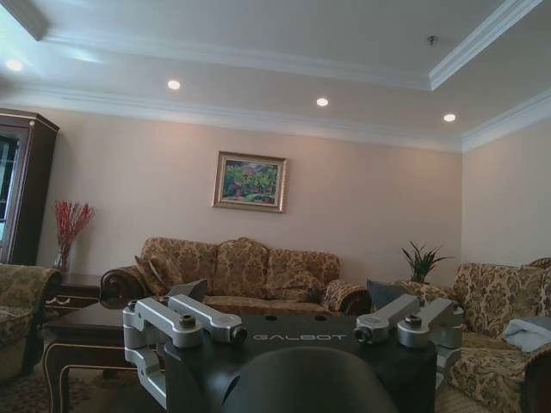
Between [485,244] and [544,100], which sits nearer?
[544,100]

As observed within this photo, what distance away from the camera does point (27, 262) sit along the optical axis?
332.2cm

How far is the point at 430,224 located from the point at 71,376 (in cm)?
384.8

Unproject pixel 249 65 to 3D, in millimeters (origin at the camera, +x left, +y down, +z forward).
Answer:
(199, -1285, 2996)

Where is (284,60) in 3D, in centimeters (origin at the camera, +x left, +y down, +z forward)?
(-11.7, -133.8, 301.1)

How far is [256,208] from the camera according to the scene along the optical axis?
152.01 inches

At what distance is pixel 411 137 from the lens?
4.167 m

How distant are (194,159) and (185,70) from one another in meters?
1.032

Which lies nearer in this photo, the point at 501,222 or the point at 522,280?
the point at 522,280

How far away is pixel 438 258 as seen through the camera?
3771 mm

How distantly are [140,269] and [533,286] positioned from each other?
2915mm

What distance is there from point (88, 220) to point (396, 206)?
351.4 cm

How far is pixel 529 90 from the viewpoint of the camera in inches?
119.35

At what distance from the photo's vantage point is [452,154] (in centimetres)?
420.6

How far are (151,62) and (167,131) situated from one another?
3.070ft

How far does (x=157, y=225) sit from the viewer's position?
3735mm

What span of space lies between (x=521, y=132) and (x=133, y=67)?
3.880 metres

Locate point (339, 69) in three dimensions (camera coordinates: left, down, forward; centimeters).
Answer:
(-62.0, -128.0, 305.5)

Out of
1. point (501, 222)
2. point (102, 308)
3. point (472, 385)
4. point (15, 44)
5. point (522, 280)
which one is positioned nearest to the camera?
point (472, 385)

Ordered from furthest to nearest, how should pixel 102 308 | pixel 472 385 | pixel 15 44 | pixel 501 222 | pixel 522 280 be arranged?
1. pixel 501 222
2. pixel 15 44
3. pixel 522 280
4. pixel 102 308
5. pixel 472 385

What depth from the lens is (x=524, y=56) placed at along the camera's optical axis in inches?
99.82

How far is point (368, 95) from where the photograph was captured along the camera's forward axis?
3.376 meters

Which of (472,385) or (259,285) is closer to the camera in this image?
(472,385)
